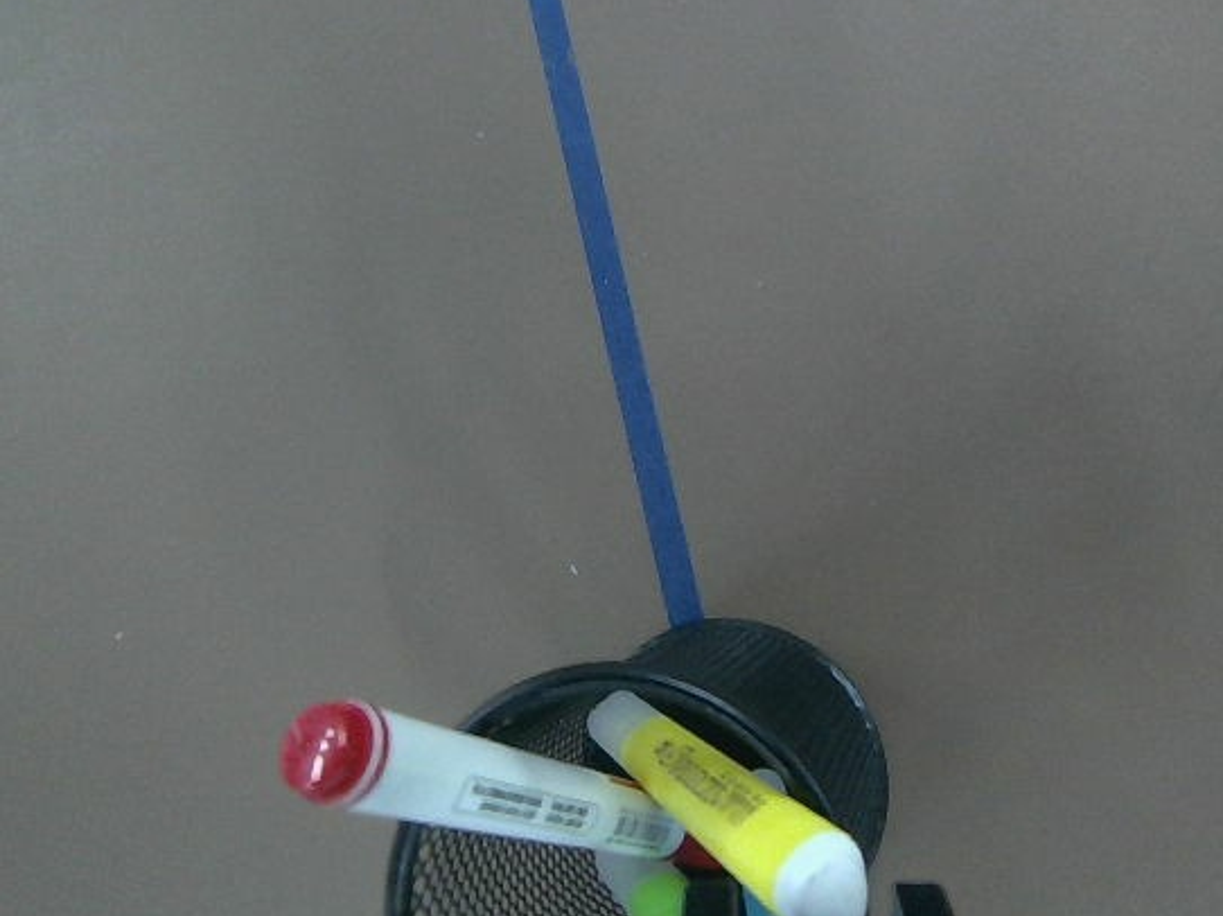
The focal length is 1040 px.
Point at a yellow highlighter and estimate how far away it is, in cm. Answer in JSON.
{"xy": [779, 847], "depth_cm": 15.9}
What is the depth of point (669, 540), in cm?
28.9
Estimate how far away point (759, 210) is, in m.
0.29
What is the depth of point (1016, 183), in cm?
27.8
